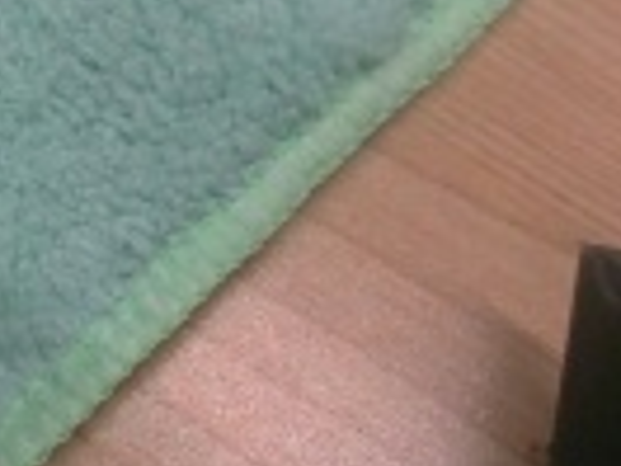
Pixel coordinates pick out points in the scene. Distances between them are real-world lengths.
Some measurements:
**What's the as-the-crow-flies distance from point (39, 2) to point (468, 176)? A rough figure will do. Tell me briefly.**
Around 53mm, point to point.

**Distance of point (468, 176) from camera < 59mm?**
No

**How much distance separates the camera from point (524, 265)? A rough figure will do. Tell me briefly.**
It's roughly 119mm from the lens.

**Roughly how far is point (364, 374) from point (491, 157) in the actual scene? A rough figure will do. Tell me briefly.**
About 31mm.

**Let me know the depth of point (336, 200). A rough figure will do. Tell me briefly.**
Maybe 119mm.

